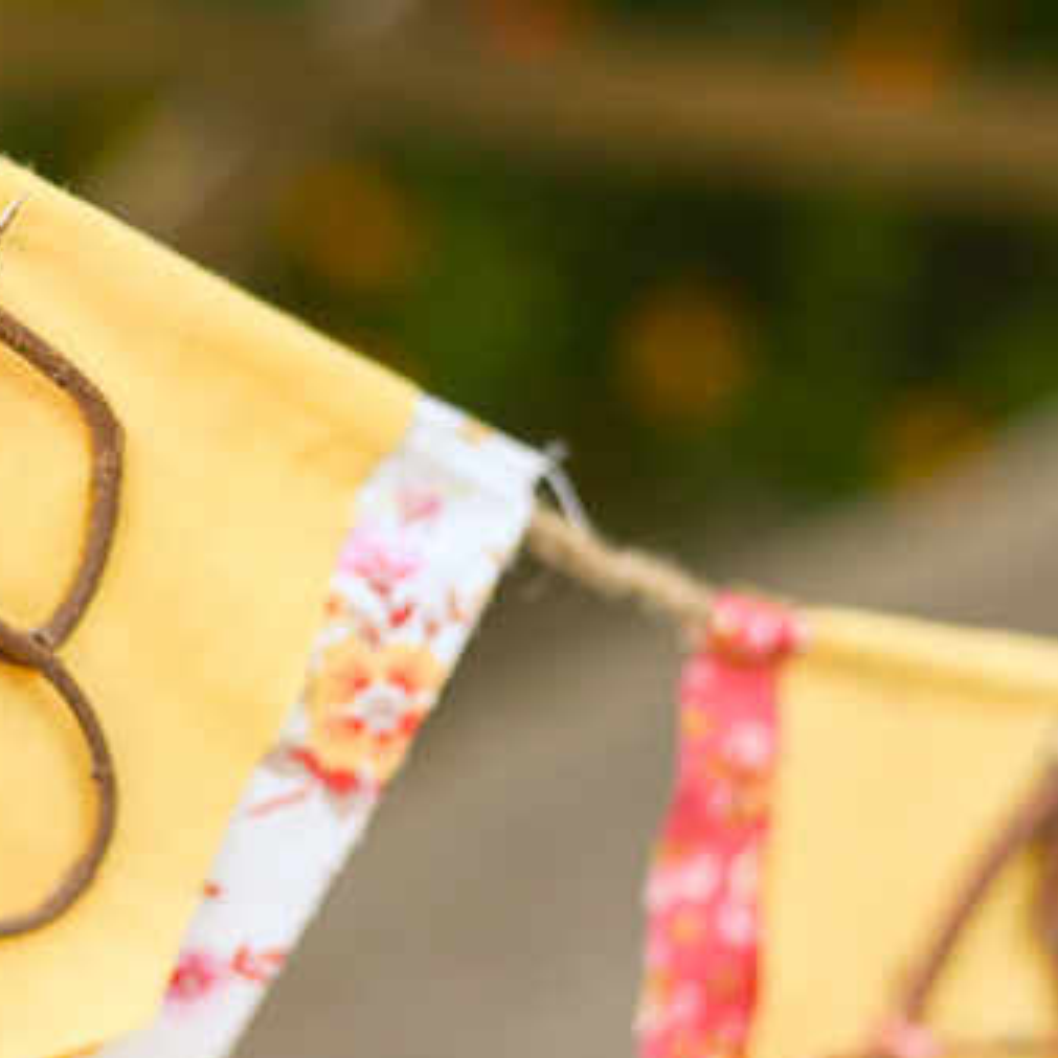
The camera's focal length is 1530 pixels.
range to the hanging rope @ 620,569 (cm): 31.0
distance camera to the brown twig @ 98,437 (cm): 26.7
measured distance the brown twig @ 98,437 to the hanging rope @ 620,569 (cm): 10.9
